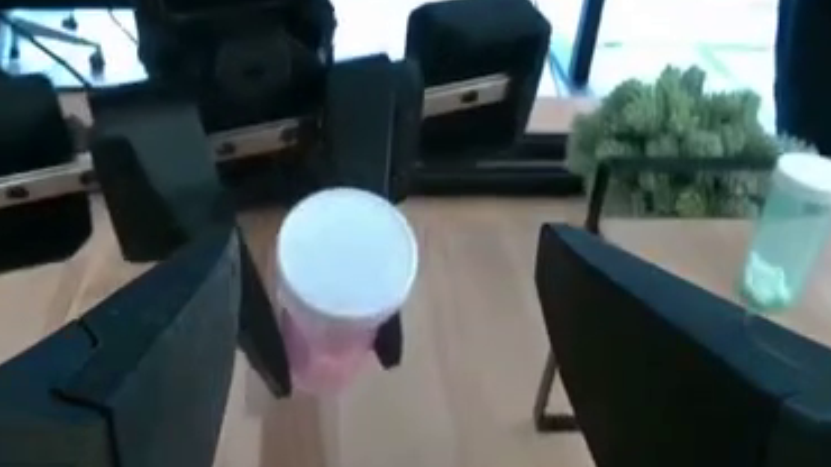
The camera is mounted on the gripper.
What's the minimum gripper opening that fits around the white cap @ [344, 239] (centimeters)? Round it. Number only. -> 3
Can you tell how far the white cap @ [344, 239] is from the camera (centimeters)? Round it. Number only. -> 15
